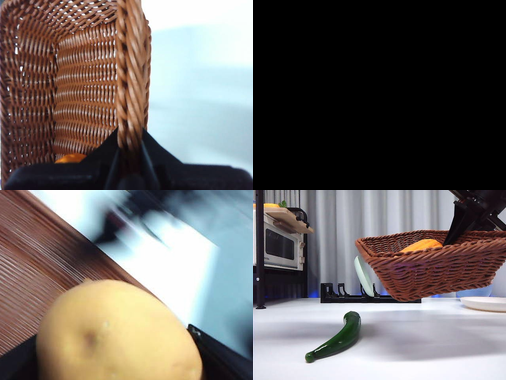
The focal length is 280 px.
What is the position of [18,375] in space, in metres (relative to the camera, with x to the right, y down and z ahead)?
(-0.036, 0.030, 0.093)

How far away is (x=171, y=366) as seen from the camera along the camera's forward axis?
0.091 metres

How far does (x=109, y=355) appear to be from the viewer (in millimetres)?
86

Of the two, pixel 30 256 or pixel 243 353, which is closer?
pixel 30 256

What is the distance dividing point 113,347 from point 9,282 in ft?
1.066

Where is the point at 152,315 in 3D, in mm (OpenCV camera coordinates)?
(9, 11, 100)

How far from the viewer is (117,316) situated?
9.3 centimetres

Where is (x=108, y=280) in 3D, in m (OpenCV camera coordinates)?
(-0.007, -0.002, 0.114)

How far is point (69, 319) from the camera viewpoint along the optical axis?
3.77 inches

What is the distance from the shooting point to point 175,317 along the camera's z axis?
11.3 cm

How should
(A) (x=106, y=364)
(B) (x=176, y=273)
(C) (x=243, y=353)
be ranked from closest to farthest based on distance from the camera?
(A) (x=106, y=364) < (C) (x=243, y=353) < (B) (x=176, y=273)

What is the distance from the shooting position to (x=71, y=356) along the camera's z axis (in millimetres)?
89

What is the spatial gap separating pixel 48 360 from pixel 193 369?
0.050 m

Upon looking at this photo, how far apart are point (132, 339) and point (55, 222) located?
0.372 m

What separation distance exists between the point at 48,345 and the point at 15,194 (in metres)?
0.385

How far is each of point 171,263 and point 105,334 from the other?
17.75 inches

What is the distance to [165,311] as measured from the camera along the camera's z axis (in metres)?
0.109

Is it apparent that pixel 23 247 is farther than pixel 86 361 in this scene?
Yes

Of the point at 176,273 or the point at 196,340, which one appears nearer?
the point at 196,340

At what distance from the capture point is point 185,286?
524mm

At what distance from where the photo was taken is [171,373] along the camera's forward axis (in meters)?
0.090

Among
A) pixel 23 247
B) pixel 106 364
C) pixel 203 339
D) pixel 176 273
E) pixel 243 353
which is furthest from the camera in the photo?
pixel 176 273

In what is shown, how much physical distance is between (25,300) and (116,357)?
1.040 feet
